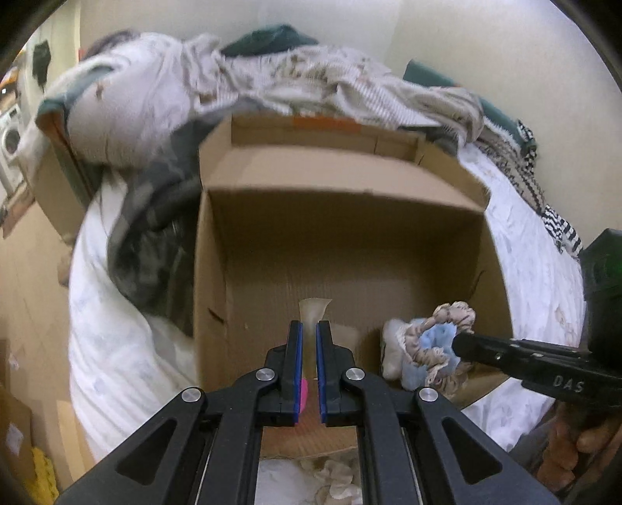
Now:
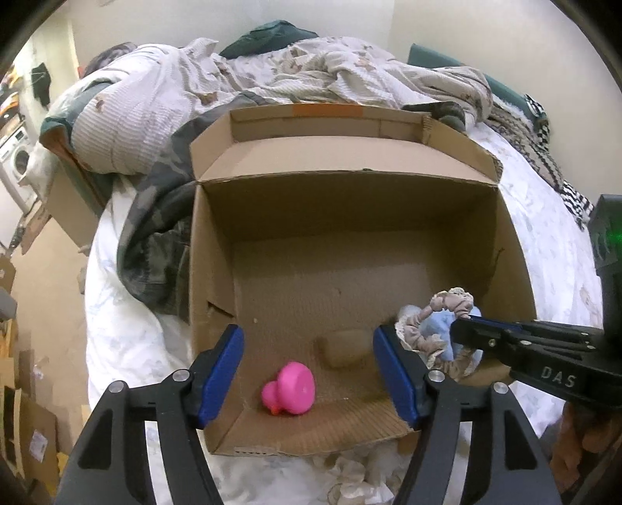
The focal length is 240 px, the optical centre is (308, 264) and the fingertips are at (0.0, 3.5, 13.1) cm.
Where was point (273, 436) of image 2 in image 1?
[270, 440]
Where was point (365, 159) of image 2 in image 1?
[361, 177]
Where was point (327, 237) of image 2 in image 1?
[319, 249]
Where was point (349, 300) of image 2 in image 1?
[338, 311]
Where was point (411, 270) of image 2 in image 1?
[397, 286]
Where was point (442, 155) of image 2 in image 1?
[434, 177]
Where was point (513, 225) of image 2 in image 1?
[495, 247]
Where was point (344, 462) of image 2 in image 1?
[332, 465]
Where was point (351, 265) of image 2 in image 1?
[341, 278]
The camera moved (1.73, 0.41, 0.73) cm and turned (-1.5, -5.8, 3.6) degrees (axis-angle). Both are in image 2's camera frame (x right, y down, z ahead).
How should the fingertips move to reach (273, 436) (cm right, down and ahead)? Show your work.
Match in image 1: (270, 440)
Lens distortion: large, but it has little effect on this depth
Without the rotation = (270, 440) rotated by (1.5, 5.8, -3.6) degrees = (306, 430)
Parallax in x = 306 - 273 = 33 px
Pixels from centre = 306 - 308 = -2 px
Depth = (focal length · move right - pixels from centre · move ahead) / parallax = (240 · 1.73 - (-2) · 0.73) / 33 = (415.2 - (-1.46)) / 33 = 416.66 / 33 = 12.6 cm
Right of the camera ≈ -2.3 cm
Down from the camera ≈ 11.3 cm
From the fingertips = (right, down, depth) - fingertips = (-2.3, 11.3, 12.6) - (0.0, 3.5, 13.1) = (-2.3, 7.8, -0.5) cm
Would the fingertips close on that exact spot? no
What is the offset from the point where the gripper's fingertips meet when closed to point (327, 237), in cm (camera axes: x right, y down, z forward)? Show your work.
Match in image 1: (319, 249)
Lens distortion: too large to triangulate
Depth ≈ 25.8 cm
Right of the camera = (x - centre x) · depth / focal length = (327 - 308) · 25.8 / 240 = 2.0 cm
Down from the camera = (y - centre y) · depth / focal length = (237 - 264) · 25.8 / 240 = -2.9 cm
From the fingertips = (right, down, depth) - fingertips = (2.0, -2.9, 25.8) - (0.0, 3.5, 13.1) = (2.0, -6.4, 12.7) cm
Would the fingertips close on that exact spot? no
